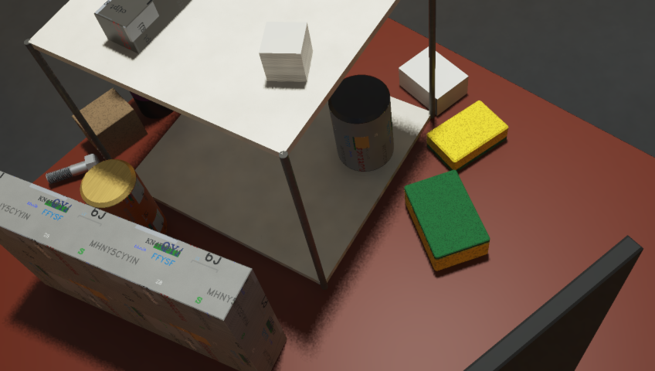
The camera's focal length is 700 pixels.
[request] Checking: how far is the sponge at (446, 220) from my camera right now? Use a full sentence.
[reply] Seen from the camera, the sponge at (446, 220) lies at a depth of 811 mm.
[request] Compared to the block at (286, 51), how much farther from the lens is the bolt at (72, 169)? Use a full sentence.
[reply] How much farther the bolt at (72, 169) is than the block at (286, 51) from the camera: 338 mm.
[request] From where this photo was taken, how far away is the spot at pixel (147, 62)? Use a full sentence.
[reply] The range from the camera to the spot at pixel (147, 62) is 672 mm.
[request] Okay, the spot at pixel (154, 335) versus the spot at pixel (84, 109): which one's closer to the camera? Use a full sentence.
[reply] The nearer to the camera, of the spot at pixel (154, 335) and the spot at pixel (84, 109), is the spot at pixel (154, 335).
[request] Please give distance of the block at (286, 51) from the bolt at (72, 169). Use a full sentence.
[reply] Going straight from the block at (286, 51) to the bolt at (72, 169) covers 468 mm.
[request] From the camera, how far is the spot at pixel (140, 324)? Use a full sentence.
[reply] In camera coordinates, the spot at pixel (140, 324) has a depth of 813 mm.
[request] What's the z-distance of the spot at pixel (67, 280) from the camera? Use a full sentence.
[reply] The spot at pixel (67, 280) is at a depth of 785 mm.
